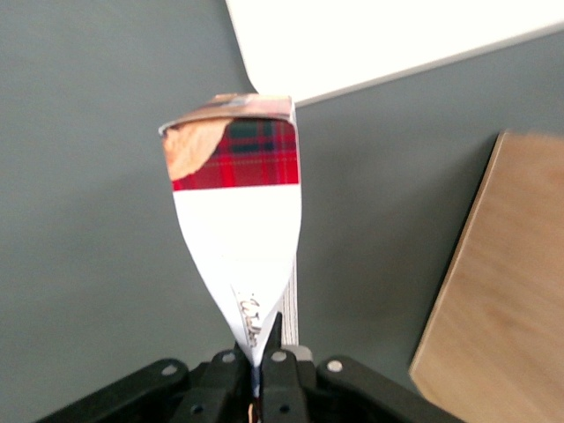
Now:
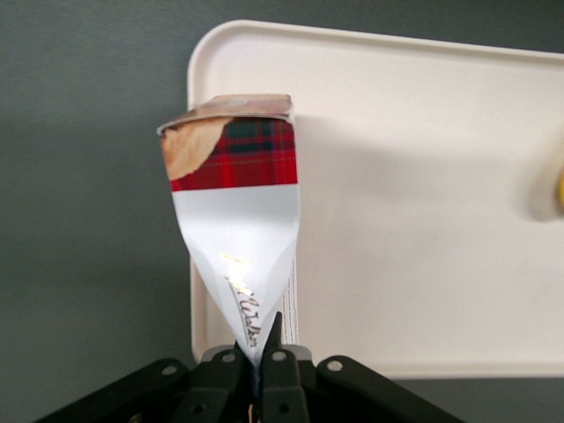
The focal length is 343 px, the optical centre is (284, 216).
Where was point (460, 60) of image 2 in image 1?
out of view
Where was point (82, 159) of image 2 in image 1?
out of view
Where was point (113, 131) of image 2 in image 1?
out of view
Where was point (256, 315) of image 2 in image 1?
moved
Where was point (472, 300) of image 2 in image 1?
out of view
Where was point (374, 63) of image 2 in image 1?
out of view
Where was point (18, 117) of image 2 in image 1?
out of view
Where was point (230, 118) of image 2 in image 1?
moved
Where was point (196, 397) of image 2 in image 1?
on the gripper
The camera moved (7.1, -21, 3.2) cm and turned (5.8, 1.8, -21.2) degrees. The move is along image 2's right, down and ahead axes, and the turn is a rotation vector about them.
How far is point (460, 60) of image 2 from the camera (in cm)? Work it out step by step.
Match in image 1: out of view, so can't triangulate
Depth by eye ≈ 23.1 cm
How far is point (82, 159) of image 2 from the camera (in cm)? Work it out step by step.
Match in image 1: out of view, so can't triangulate
Depth by eye ≈ 22.6 cm
